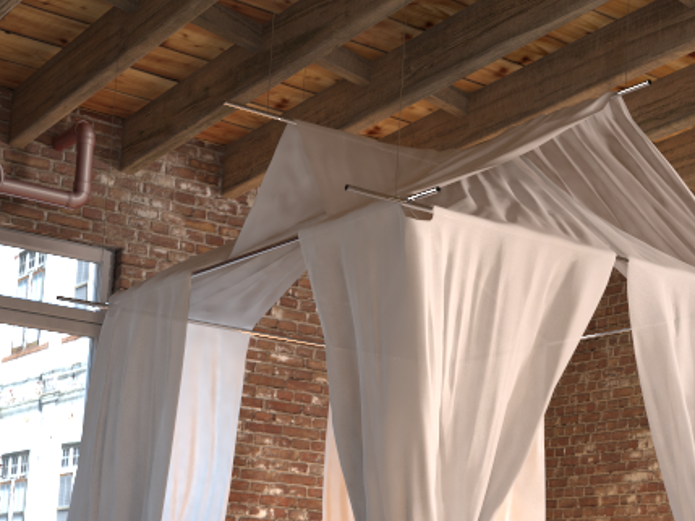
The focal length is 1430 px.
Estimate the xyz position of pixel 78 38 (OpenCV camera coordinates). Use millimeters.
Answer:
(-1212, -995, 6978)

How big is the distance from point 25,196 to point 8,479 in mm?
1408

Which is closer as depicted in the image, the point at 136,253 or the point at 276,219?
the point at 276,219

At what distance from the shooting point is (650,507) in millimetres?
8203

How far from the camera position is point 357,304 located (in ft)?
15.2

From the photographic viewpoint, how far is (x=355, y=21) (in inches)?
238

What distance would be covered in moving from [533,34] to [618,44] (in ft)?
1.87

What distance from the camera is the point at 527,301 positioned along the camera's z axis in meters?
4.65

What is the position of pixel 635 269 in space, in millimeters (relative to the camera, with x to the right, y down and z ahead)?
(998, 24, 4939)

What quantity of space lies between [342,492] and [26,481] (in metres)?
1.70

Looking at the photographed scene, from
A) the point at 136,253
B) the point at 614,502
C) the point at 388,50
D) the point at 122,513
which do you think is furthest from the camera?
the point at 614,502

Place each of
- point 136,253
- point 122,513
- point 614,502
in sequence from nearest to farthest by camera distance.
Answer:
1. point 122,513
2. point 136,253
3. point 614,502

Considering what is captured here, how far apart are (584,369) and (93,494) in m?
3.95

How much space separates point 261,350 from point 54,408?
1.20 metres

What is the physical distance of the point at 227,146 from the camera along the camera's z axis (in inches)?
324

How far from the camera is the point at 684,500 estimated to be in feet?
16.3

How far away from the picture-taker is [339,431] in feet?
15.2

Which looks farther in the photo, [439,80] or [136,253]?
[136,253]

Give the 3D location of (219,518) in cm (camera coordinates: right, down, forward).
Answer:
(-57, 116, 645)

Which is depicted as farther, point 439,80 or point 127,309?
point 439,80

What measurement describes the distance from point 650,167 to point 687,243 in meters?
0.41

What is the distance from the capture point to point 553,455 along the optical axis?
9.04 metres

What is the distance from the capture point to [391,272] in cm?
449
